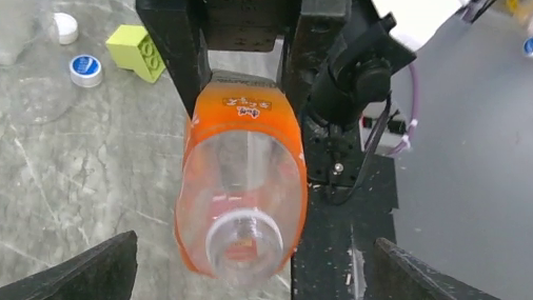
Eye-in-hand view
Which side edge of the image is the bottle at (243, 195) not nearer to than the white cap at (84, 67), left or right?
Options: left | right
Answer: left
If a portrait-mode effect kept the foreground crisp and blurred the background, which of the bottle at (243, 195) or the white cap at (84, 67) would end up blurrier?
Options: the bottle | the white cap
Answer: the white cap
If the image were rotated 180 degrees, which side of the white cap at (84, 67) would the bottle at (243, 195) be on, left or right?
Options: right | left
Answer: left
